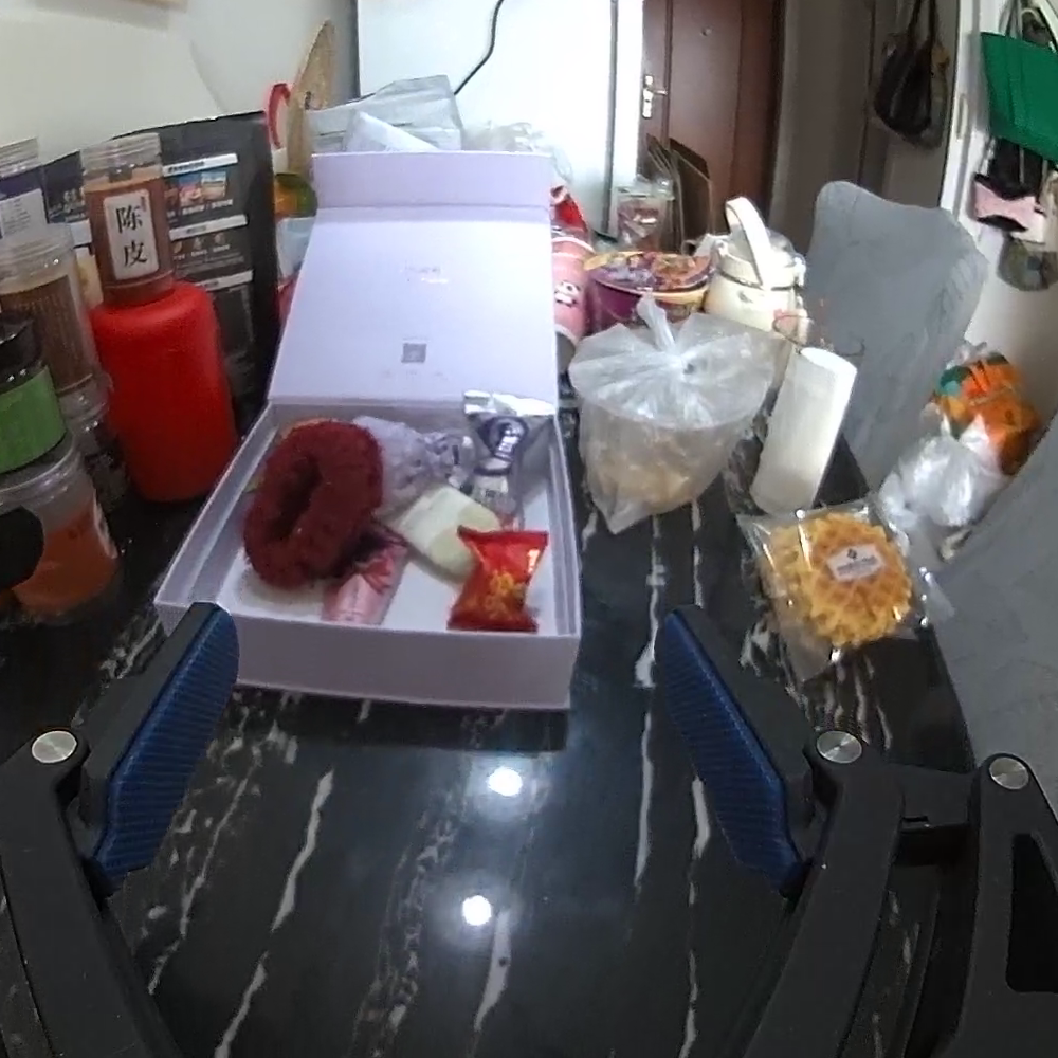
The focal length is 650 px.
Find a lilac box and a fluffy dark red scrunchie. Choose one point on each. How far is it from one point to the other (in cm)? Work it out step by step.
Lilac box: at (427, 275), depth ≈ 54.8 cm
Fluffy dark red scrunchie: at (322, 476), depth ≈ 37.5 cm
Difference across the image ≈ 17.0 cm
Depth difference = 54.8 − 37.5 = 17.3 cm
Straight-line distance = √(difference across the image² + depth difference²) = √(17.0² + 17.3²) = 24.3 cm
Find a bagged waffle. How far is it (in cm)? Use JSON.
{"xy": [833, 571], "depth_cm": 33.0}
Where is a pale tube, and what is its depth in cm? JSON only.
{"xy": [816, 390], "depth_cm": 40.0}
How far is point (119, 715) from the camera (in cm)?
8.3
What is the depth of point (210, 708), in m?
0.10
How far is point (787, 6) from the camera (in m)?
2.76
